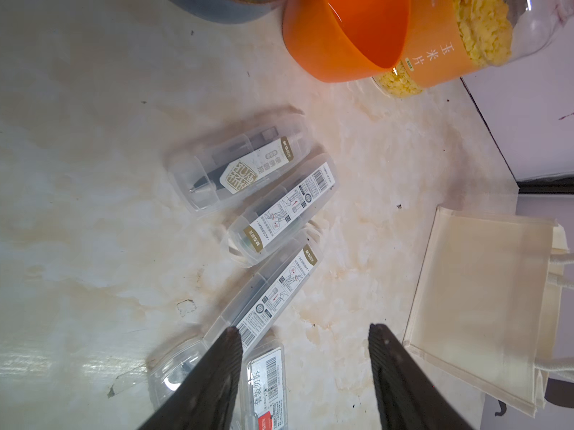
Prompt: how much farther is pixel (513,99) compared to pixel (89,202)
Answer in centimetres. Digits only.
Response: 32.2

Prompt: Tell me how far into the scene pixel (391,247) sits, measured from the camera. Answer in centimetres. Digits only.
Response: 35.0

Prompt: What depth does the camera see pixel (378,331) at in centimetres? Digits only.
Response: 9.1

